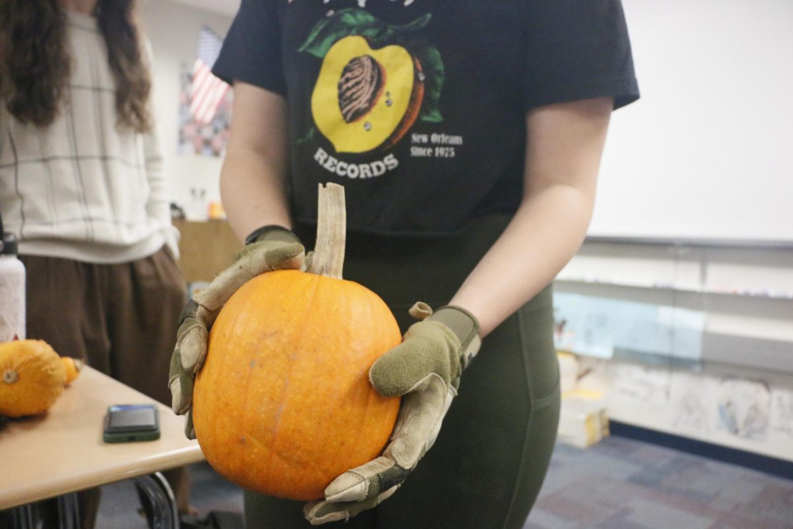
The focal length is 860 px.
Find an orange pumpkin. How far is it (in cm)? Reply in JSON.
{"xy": [295, 382], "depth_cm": 73.8}
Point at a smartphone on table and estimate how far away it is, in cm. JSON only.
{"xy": [131, 424], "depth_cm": 107.9}
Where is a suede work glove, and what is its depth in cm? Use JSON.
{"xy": [214, 299], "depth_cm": 80.7}
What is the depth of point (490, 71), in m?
0.911
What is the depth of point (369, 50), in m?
0.941
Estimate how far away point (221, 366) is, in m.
0.756
